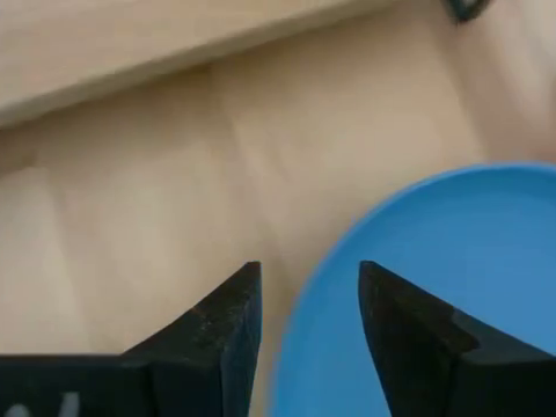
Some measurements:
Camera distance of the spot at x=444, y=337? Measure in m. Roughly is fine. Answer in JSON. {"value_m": 0.06}
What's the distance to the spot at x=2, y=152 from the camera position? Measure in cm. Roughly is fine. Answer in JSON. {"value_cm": 18}
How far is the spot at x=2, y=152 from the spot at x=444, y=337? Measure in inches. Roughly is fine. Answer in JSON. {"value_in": 8}
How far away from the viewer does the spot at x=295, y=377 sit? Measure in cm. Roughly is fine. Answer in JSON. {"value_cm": 17}
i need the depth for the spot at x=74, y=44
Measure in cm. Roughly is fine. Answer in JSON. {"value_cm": 14}
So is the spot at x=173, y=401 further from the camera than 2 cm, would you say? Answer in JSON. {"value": true}
